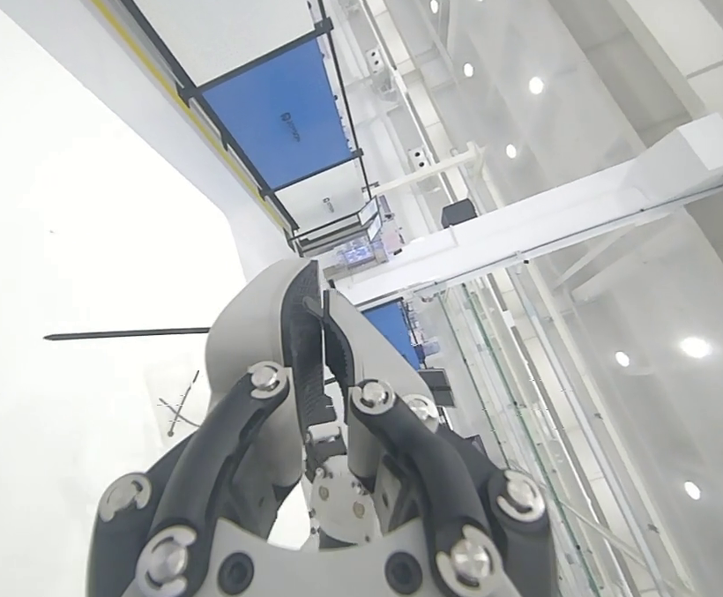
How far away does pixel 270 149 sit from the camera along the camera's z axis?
2.777 meters

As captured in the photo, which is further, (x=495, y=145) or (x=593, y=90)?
(x=495, y=145)

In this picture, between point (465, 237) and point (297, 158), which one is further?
point (465, 237)

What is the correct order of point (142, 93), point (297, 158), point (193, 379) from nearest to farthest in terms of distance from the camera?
point (193, 379), point (142, 93), point (297, 158)

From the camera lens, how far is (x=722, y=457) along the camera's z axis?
3.674 metres

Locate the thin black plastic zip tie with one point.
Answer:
(132, 333)

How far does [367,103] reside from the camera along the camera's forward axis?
16.471 feet

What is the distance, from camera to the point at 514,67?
14.734 ft

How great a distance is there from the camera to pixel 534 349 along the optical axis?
5126mm

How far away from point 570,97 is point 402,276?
2394mm

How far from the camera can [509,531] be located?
68 millimetres

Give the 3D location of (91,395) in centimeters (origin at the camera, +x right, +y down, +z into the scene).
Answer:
(-21.3, 7.6, 29.3)

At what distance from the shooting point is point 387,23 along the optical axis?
17.472 feet

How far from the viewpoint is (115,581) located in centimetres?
5.8

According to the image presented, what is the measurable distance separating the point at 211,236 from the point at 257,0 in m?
1.884

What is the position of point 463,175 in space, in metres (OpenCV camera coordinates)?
(1.224, -1.510, 4.952)

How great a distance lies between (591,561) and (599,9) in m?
5.639

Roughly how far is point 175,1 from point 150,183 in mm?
1888
